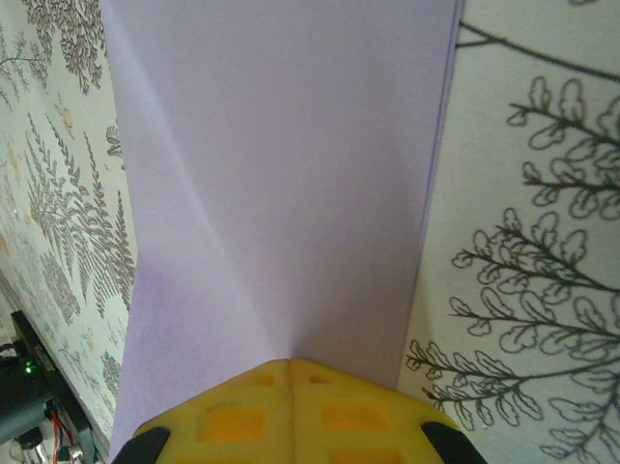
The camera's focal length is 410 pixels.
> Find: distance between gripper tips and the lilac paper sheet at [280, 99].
About 6.2 centimeters.
